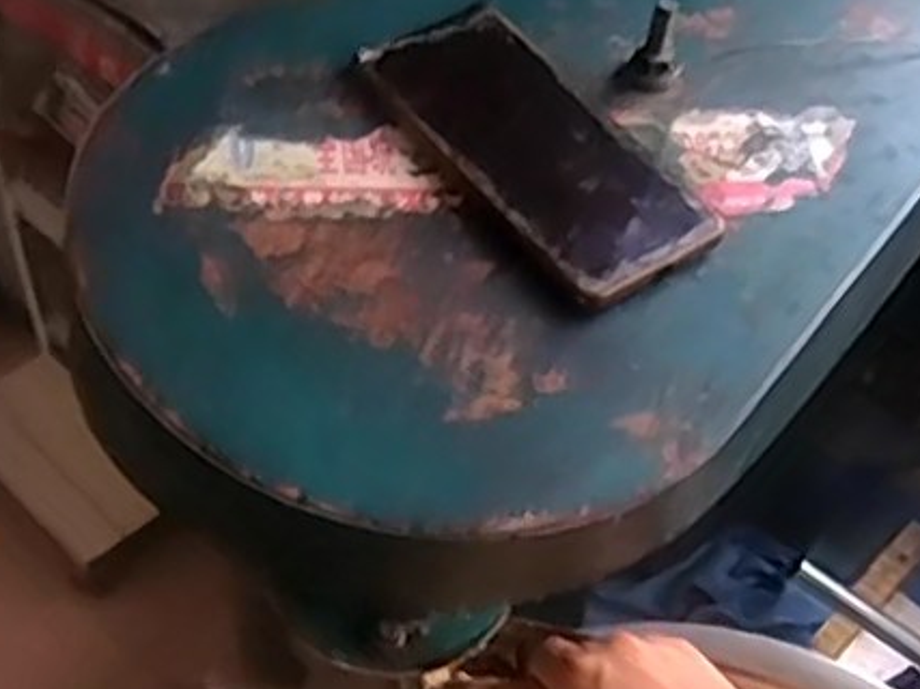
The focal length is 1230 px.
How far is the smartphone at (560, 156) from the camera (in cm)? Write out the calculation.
Opposite edges: (412, 31), (659, 280)
Real span across the view: about 14.9 cm
Span in the image = sqrt((659 - 412)^2 + (280 - 31)^2) = 351 px
Depth = focal length * real span / span in the image = 1230 * 14.9 / 351 = 52.2 cm
